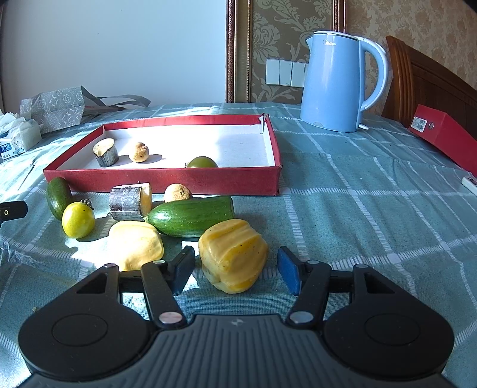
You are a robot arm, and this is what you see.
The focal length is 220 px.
Query: For a two-finger grasp, how wide is the cucumber at (184, 217)? Round it. Reply in plain English.
Result: The width of the cucumber at (184, 217) is 3 centimeters.
Query: For a 2 centimeters opening, is the yellow fruit chunk at (232, 249) narrow enough? Return a boolean.
Result: False
Query: Depth estimate for the green tomato at (78, 216), please. Round it. Reply in plain English.
Result: From where the picture was taken, the green tomato at (78, 216) is about 17 centimeters away.
Query: Between the cucumber at (184, 217) and the yellow fruit chunk at (232, 249), how far is it? Round it. Reply in plain English.
Result: The 3D distance between the yellow fruit chunk at (232, 249) and the cucumber at (184, 217) comes to 6 centimeters.
Query: How far away from the viewer does the blue kettle at (333, 103) sit? Round it. Reply in plain English.
Result: The blue kettle at (333, 103) sits 43 centimeters from the camera.
Query: The cucumber at (184, 217) is how far from the camera? Round it. Reply in plain English.
Result: The cucumber at (184, 217) sits 17 centimeters from the camera.
Query: Please tell me the depth of the yellow fruit chunk at (232, 249) as seen from the camera. Round it. Reply in plain English.
Result: The yellow fruit chunk at (232, 249) has a depth from the camera of 13 centimeters.
